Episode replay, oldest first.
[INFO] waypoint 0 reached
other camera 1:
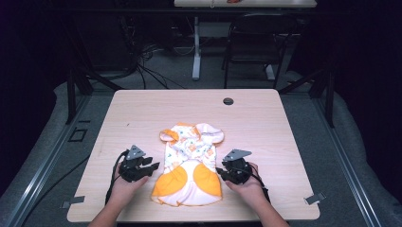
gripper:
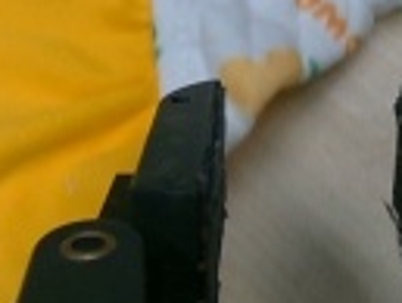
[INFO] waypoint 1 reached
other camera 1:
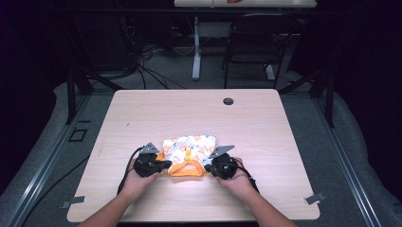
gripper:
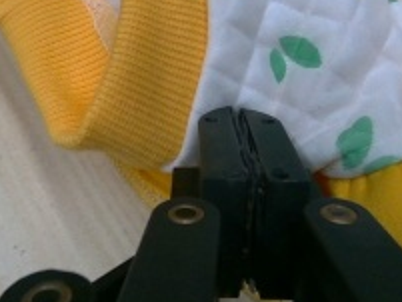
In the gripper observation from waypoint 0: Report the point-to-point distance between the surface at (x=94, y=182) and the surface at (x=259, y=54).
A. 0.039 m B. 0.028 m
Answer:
A. 0.039 m
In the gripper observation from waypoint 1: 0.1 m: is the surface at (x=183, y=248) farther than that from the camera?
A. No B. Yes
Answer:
A. No
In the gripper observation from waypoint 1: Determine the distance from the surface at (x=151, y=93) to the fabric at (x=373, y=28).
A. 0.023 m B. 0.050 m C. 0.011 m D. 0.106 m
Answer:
B. 0.050 m
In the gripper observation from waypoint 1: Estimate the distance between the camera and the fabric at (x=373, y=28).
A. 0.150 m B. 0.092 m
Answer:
B. 0.092 m
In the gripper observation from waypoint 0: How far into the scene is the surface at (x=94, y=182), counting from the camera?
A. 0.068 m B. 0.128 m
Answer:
B. 0.128 m
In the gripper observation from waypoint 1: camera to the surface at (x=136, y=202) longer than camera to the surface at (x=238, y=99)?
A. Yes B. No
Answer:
A. Yes
